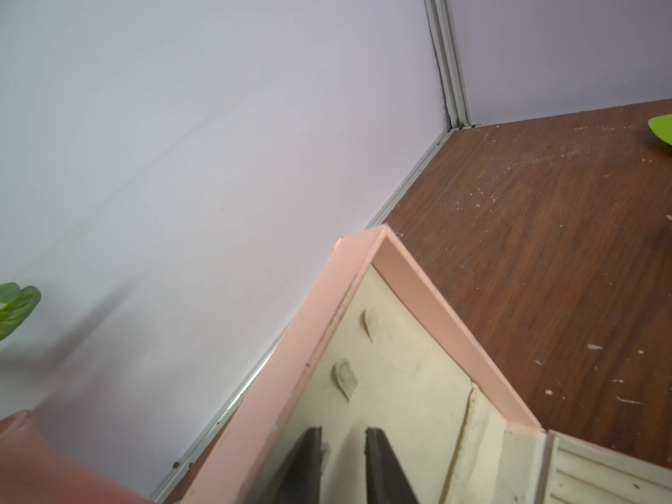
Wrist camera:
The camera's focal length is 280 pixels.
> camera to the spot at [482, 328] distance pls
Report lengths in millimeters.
It's roughly 307 mm from the lens.
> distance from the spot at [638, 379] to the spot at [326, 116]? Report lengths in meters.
Around 0.452 m, point to point.
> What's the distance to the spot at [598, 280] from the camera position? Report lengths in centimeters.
Approximately 28.2 cm.
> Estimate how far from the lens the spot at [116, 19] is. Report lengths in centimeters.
Roughly 29.1 cm.
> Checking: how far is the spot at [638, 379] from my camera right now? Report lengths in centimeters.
Roughly 21.9 cm from the viewpoint.
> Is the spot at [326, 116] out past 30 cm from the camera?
Yes.
